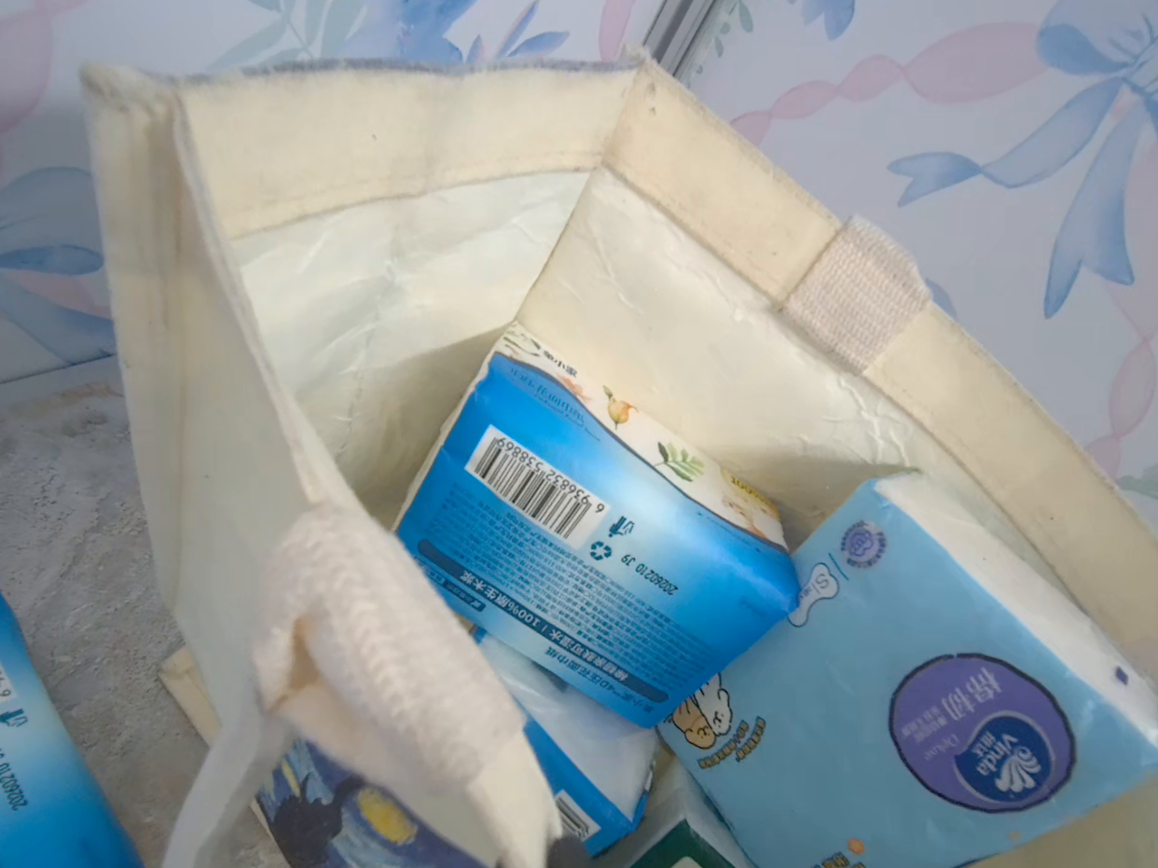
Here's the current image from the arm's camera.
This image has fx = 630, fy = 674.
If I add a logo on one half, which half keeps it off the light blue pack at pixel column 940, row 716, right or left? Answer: left
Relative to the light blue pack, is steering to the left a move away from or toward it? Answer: away from
